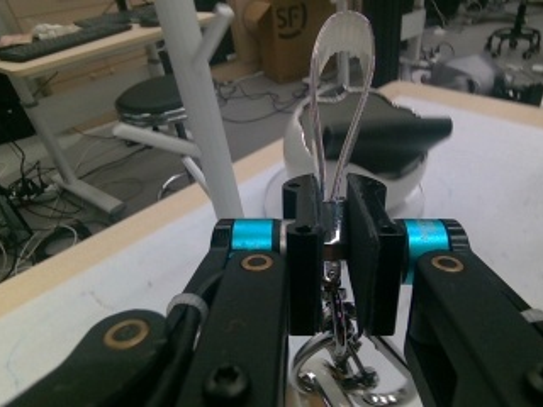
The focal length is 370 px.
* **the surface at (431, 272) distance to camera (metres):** 0.07
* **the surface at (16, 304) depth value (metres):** 0.34
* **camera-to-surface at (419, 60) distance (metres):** 2.61
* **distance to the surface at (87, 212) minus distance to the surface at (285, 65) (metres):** -1.00
